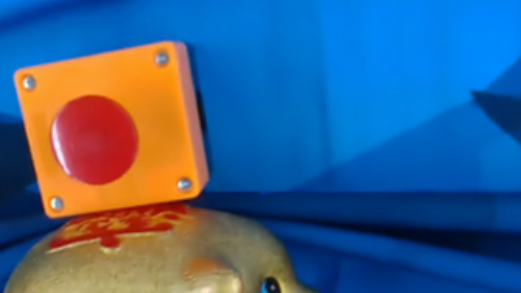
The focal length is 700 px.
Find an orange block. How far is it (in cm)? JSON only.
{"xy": [109, 102], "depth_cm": 30.0}
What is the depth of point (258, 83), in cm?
37.6
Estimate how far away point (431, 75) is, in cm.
36.0
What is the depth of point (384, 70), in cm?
36.4
